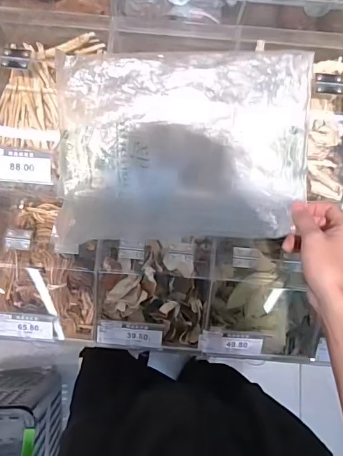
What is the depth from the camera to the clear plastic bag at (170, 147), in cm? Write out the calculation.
Edge pixels: (60, 147), (307, 147)
True span across the view ≈ 32.0 cm
Span in the image = 307 − 60 = 247 px
Focal length ≈ 390 px
Distance from the camera = focal length × true span / span in the image = 390 × 32.0 / 247 = 50.5 cm
